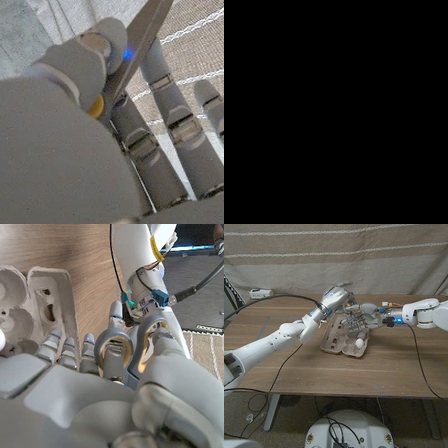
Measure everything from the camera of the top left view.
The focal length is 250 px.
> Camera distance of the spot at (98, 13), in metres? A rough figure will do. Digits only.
0.69
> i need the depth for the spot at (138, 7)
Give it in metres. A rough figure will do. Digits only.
0.58
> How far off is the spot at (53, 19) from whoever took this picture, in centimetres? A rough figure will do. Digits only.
84
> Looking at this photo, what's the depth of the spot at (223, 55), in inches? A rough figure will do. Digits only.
20
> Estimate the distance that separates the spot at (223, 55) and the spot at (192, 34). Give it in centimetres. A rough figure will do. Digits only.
8
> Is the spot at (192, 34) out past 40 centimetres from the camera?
yes
